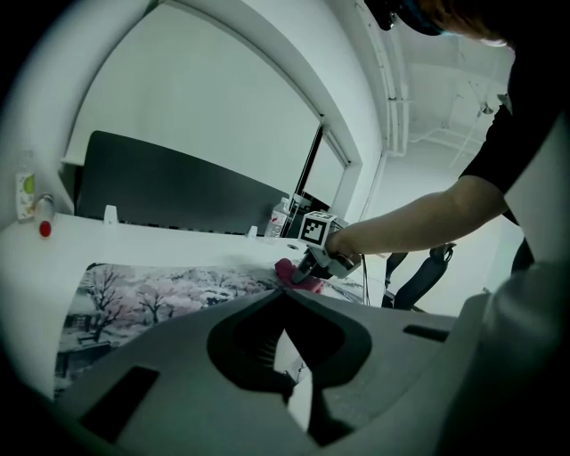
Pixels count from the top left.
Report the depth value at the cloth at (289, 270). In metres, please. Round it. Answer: 0.36 metres.
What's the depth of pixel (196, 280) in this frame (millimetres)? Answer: 241 millimetres.
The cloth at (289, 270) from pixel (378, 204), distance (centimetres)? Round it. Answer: 275 centimetres.
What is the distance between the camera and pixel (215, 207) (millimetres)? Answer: 448 millimetres.
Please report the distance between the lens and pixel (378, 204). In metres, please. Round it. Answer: 2.34 metres.
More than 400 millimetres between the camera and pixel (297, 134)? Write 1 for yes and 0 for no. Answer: 1
